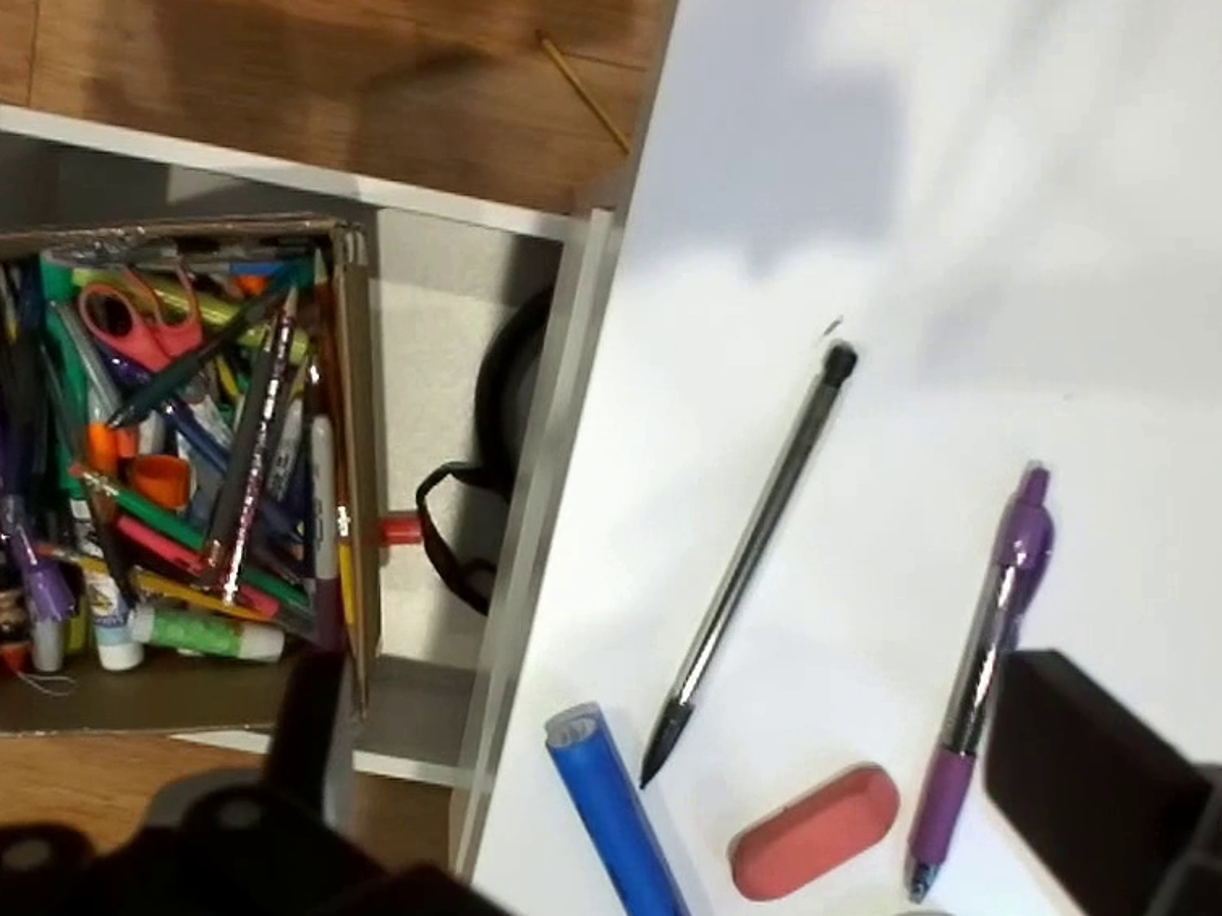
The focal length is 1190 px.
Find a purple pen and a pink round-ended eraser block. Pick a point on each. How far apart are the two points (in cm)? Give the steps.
Purple pen: pixel (1020, 554), depth ≈ 34.7 cm
Pink round-ended eraser block: pixel (834, 821), depth ≈ 37.5 cm
Offset in the image plane ≈ 9.5 cm
Depth offset = 37.5 − 34.7 = 2.8 cm
Total distance = √(offset in the image plane² + depth offset²) = √(9.5² + 2.8²) = 9.9 cm
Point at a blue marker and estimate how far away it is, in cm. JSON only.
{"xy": [575, 732], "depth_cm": 36.6}
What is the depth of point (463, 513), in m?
0.77
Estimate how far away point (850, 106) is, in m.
0.32
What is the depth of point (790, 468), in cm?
34.6
